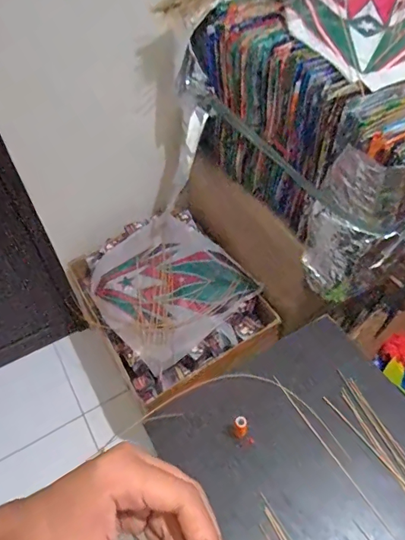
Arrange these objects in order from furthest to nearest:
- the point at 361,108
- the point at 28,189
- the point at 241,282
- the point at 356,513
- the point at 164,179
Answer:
the point at 164,179 > the point at 241,282 > the point at 28,189 > the point at 361,108 > the point at 356,513

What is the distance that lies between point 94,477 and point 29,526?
48 mm

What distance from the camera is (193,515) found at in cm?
23.4

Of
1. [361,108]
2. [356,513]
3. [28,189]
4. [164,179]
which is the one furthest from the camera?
[164,179]

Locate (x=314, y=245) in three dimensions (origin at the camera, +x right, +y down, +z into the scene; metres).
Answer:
(0.239, -0.052, 0.901)

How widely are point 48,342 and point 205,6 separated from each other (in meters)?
1.289

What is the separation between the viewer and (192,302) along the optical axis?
115.1cm

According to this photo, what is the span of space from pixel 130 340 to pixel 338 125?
28.48 inches

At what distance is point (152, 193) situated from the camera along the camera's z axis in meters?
1.437

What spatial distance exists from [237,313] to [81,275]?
0.527m

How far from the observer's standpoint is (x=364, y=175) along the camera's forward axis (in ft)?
2.216

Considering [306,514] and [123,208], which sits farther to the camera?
[123,208]

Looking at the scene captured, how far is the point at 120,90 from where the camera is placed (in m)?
1.115

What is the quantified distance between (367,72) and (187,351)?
0.750 m

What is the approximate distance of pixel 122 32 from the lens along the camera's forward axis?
128.4 centimetres

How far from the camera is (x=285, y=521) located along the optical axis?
0.605 meters

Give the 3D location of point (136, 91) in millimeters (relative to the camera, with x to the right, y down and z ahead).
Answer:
(-177, -481, 1129)

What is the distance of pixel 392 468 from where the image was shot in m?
0.635

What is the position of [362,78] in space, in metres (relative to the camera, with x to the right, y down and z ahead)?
(0.259, -0.310, 0.684)

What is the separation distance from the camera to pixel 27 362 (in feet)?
5.203

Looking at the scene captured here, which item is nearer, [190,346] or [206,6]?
[206,6]

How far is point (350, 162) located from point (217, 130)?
1.456 feet

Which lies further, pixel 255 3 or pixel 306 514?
pixel 255 3
